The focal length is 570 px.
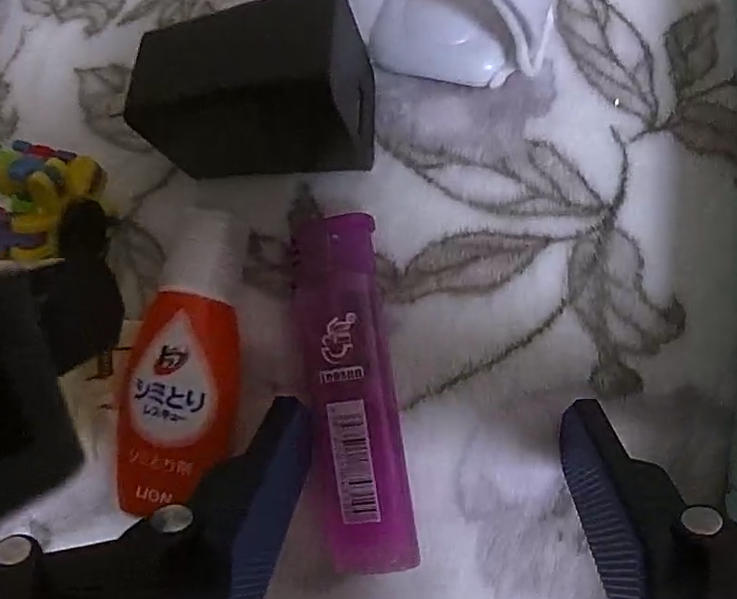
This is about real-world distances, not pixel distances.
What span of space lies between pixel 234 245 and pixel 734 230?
0.12 metres

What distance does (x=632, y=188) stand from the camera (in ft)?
0.42

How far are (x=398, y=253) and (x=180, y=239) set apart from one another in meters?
0.05

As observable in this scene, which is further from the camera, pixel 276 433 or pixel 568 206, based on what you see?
pixel 568 206

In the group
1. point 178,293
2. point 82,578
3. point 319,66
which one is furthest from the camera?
point 178,293

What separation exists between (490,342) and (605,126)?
2.50 inches

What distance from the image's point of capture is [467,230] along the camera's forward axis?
13.3cm

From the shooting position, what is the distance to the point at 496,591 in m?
0.12

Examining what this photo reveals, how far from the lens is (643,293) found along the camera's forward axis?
12.3 cm

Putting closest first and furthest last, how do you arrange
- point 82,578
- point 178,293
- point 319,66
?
point 82,578, point 319,66, point 178,293

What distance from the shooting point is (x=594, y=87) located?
13.5 centimetres

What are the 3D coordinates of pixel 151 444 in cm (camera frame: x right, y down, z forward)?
(-4.8, 3.2, 11.5)

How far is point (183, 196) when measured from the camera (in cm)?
14.9

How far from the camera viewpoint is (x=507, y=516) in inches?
4.68

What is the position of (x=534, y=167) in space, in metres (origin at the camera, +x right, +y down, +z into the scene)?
(0.041, -0.032, 0.134)

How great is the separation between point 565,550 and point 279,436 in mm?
69

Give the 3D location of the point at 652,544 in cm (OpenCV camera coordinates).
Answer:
(3.9, 3.6, 6.8)

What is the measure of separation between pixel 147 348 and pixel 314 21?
7.8 cm

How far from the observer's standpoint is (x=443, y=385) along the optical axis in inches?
5.01

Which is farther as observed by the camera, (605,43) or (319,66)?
(605,43)

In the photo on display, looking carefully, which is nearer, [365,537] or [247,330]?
[365,537]

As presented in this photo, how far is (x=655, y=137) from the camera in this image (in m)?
0.13

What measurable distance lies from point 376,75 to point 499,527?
11.8cm
